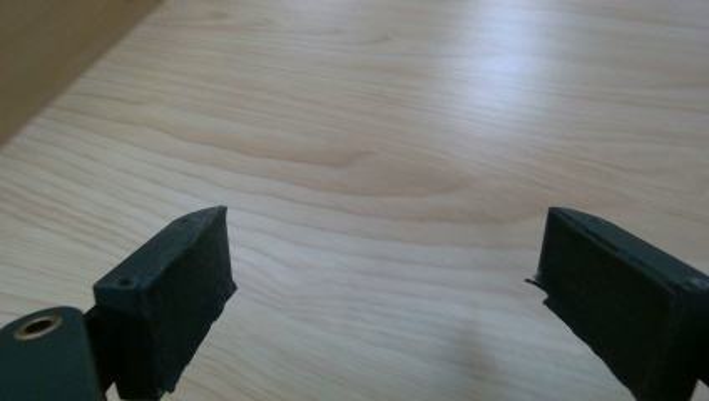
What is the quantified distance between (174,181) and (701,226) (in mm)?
229

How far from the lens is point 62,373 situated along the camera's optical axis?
48mm

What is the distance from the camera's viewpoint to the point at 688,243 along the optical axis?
5.56 inches

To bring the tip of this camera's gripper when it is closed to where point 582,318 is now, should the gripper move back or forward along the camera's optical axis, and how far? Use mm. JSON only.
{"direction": "back", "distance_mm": 34}

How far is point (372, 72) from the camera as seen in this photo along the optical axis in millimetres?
210

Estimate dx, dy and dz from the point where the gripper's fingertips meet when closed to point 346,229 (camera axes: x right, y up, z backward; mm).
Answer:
(-12, -6, -41)

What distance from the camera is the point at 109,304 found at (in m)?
0.059

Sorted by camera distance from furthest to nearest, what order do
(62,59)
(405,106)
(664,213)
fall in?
(62,59) > (405,106) > (664,213)

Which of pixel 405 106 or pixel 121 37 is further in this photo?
pixel 121 37

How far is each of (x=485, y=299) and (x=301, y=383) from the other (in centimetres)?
7.2

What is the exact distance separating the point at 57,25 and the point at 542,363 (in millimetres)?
303

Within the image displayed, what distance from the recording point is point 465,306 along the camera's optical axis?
13.3cm

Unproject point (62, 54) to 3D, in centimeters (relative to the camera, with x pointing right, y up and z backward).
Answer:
(-17.6, 8.8, -21.9)

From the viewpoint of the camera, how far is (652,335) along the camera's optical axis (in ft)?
0.208

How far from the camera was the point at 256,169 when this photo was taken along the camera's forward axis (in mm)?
176

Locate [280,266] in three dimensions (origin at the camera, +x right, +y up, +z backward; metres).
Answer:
(-0.030, -0.027, -0.147)

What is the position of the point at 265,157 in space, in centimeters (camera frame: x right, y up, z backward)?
(-4.4, 2.1, -17.9)

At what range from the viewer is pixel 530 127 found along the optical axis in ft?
0.587

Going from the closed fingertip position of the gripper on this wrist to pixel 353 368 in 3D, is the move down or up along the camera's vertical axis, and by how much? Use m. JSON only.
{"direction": "down", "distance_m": 0.051}

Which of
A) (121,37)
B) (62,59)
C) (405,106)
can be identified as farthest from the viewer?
(121,37)

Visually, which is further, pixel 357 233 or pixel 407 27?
pixel 407 27

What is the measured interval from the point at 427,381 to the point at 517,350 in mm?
33

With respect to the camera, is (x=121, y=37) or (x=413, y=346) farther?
(x=121, y=37)

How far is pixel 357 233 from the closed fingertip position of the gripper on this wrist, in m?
0.042

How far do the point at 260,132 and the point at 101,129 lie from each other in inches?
3.59

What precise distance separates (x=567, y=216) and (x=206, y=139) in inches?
6.61

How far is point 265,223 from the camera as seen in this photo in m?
0.158
